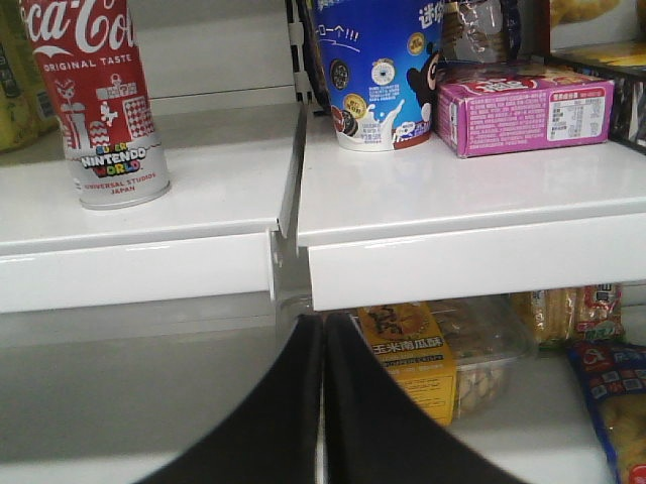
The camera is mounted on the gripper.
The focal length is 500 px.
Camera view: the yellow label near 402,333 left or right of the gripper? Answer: Right
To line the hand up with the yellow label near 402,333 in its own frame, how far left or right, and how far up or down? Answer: Right by 77 mm, down by 196 mm
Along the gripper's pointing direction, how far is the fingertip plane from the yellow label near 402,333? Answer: 307 mm
